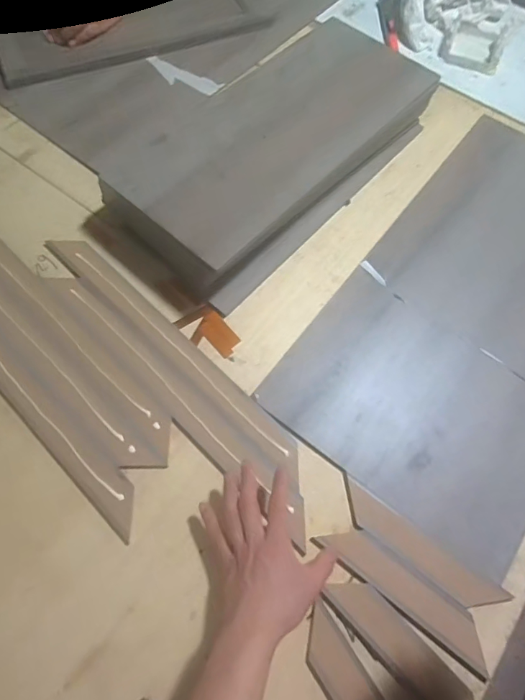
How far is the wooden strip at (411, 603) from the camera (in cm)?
50.5
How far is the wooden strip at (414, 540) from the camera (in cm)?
52.2
